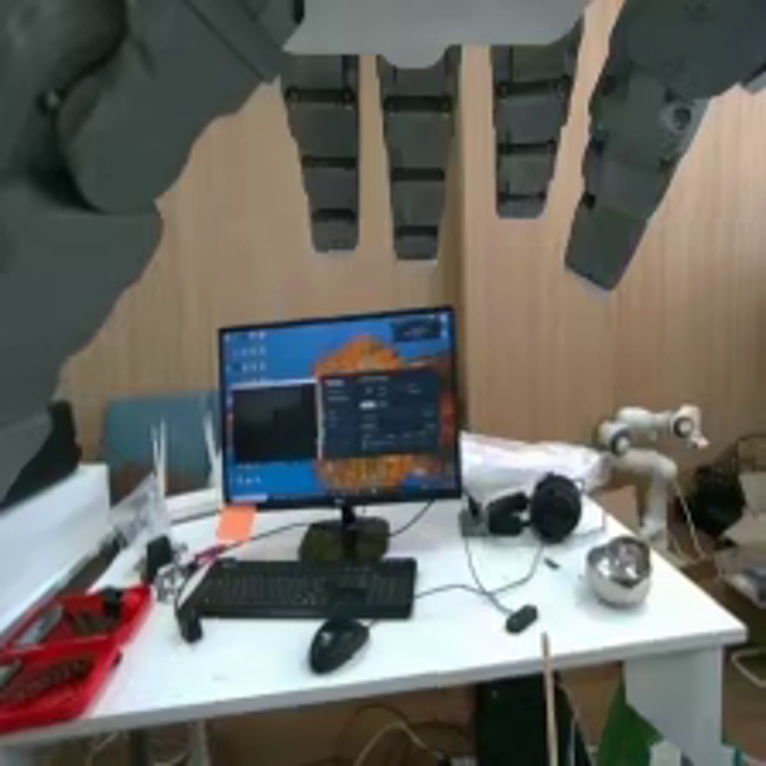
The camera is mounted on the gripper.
Q1. How big is the monitor along its longest side, in cm? Roughly is fine. Answer in JSON.
A1. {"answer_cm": 53}

Q2. distance camera the shiny bowl
(Unit: cm) Roughly is fine. Answer in JSON.
A2. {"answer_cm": 82}

Q3. What does the shiny bowl measure across, in cm? Roughly is fine. Answer in JSON.
A3. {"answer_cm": 11}

Q4. Which object has the greater depth, the mouse or the keyboard? Answer in JSON.
A4. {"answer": "keyboard"}

